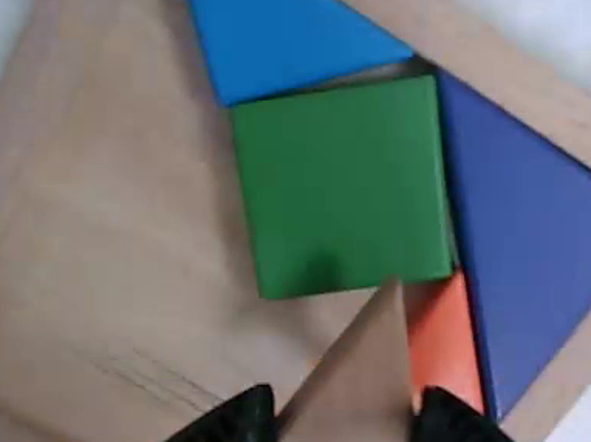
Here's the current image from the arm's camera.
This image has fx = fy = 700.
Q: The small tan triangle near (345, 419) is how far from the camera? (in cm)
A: 11 cm
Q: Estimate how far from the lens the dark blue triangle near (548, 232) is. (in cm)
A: 12 cm
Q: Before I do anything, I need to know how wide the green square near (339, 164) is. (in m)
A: 0.03 m
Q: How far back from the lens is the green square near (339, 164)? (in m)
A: 0.12 m
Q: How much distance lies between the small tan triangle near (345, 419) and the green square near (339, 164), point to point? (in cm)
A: 4 cm
